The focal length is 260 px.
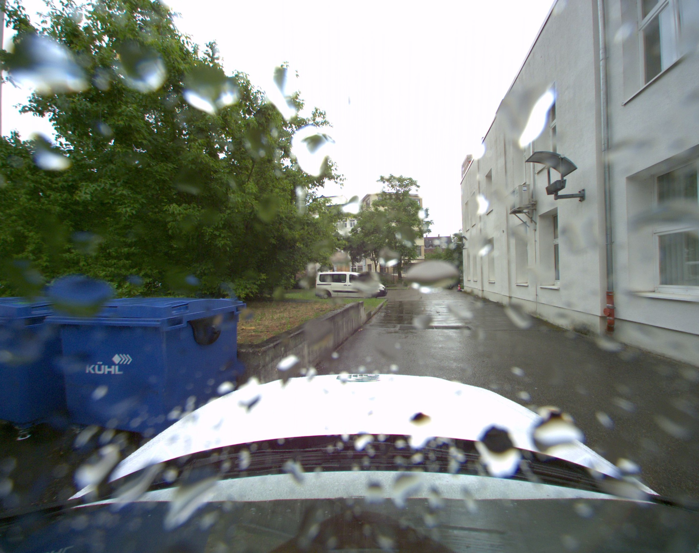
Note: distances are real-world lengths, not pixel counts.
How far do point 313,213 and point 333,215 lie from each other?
151 cm

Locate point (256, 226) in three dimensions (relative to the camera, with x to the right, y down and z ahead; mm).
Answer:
(-3254, -1589, 8679)

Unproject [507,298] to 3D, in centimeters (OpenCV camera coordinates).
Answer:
(658, 101, 1121)

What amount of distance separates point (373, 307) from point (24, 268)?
1030 centimetres

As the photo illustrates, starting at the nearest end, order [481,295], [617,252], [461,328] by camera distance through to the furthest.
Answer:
[617,252] < [461,328] < [481,295]

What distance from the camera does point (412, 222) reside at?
31437 millimetres

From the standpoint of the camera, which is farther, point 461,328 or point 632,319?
point 461,328

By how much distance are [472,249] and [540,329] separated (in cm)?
1219

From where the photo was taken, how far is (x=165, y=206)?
5716mm

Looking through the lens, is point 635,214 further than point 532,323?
No

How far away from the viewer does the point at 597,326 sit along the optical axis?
5.89m

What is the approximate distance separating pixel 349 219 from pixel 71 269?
6.44 meters

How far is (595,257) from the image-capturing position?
5.89m

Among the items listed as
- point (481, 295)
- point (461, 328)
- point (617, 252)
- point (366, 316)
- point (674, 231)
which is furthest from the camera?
point (481, 295)

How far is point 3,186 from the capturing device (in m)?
4.57

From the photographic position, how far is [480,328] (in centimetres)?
734

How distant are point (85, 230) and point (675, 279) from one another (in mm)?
12732

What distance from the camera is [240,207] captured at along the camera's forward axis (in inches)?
217

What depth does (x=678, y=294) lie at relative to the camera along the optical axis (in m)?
4.32

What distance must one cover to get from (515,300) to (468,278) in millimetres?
9545

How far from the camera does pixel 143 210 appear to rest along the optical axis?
5.41m

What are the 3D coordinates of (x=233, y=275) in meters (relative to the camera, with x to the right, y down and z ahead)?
(-3.33, 0.02, 7.18)
